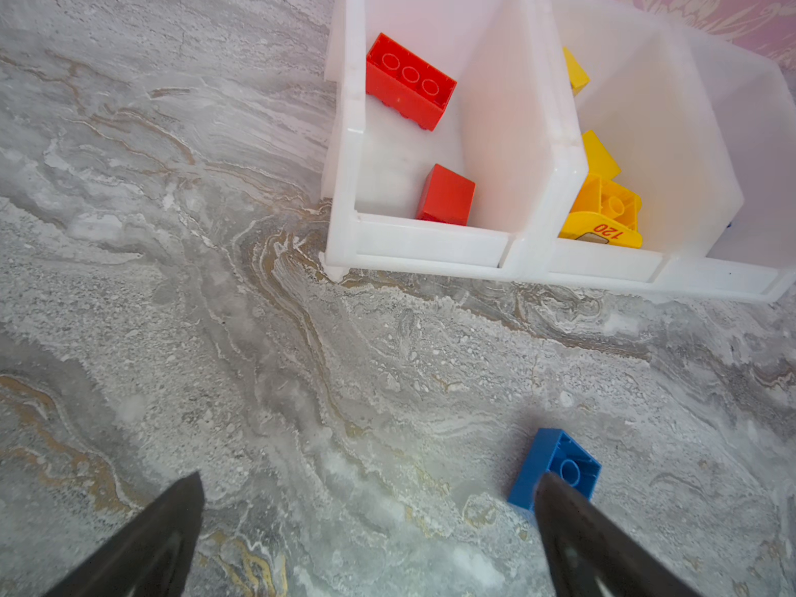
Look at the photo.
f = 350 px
**Question:** Tell me: left or right, which way does the blue brick at pixel x=558, y=456 have to move in this photo to be in line with the gripper? Format: JSON
**Answer:** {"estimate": "left"}

**Question:** How should the gripper move sideways to get away from the long red studded plastic brick at pixel x=405, y=82: to the left or to the right? Format: JSON
**Answer:** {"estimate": "left"}

**Question:** Moving the gripper 19cm ahead, are its fingertips carried past the blue brick at pixel x=558, y=456? Format: JSON
**Answer:** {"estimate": true}

**Question:** If the gripper travels 10cm the way it's pointing, do its fingertips pass the point level with the long red studded plastic brick at pixel x=405, y=82? Format: JSON
**Answer:** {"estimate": false}

